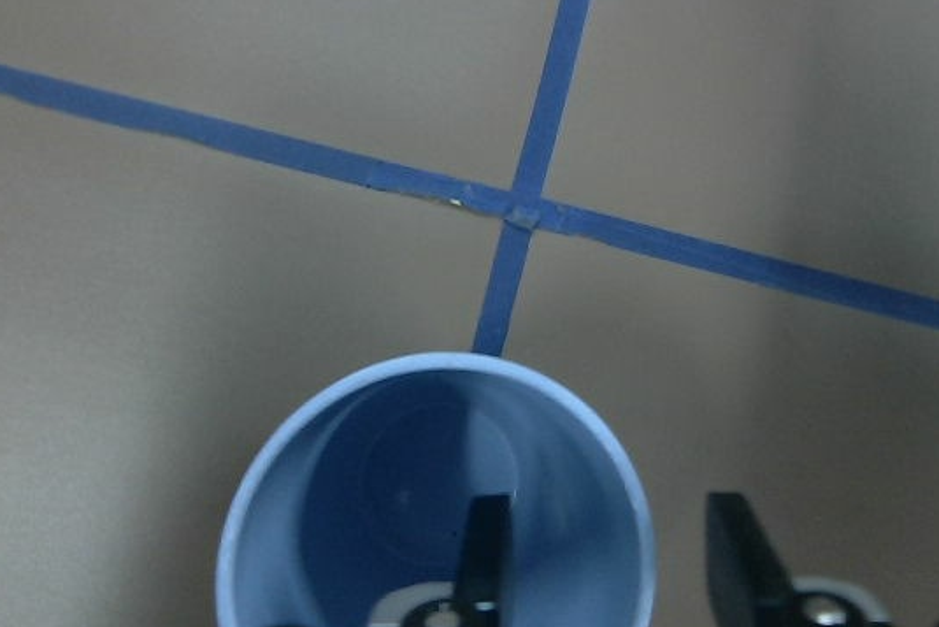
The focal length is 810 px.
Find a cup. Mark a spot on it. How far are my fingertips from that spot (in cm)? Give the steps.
Where the fingertips would meet: at (608, 542), depth ≈ 16.0 cm
Cup: at (348, 515), depth ≈ 22.9 cm
Ahead = object depth - fingertip depth = 22.9 - 16.0 = 6.9 cm
Right of the fingertips ≈ -6.8 cm
Down from the fingertips ≈ 1.7 cm
Straight-line distance = sqrt(ahead^2 + right^2 + down^2) = sqrt(6.9^2 + (-6.8)^2 + 1.7^2) = 9.8 cm
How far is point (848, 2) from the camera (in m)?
0.29
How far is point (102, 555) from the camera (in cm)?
23.8
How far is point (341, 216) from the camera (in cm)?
25.9
